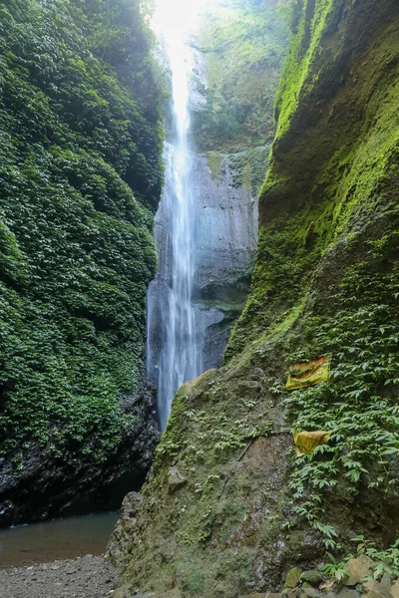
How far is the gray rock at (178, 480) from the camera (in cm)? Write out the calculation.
Edges: (172, 466), (172, 493)
Actual size ~ 31.8 cm
Size in the image = 493 - 466 = 27 px
Focal length ~ 370 px
Distance = focal length * actual size / size in the image = 370 * 31.8 / 27 = 435.8 cm
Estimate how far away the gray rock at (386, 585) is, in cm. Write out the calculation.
Edges: (386, 573), (386, 597)
Actual size ~ 13.9 cm
Size in the image = 597 - 573 = 24 px
Distance = focal length * actual size / size in the image = 370 * 13.9 / 24 = 214.3 cm
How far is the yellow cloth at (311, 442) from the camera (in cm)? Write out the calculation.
Edges: (292, 436), (330, 434)
Actual size ~ 35.2 cm
Size in the image = sqrt((330 - 292)**2 + (436 - 434)**2) = 38 px
Distance = focal length * actual size / size in the image = 370 * 35.2 / 38 = 342.7 cm
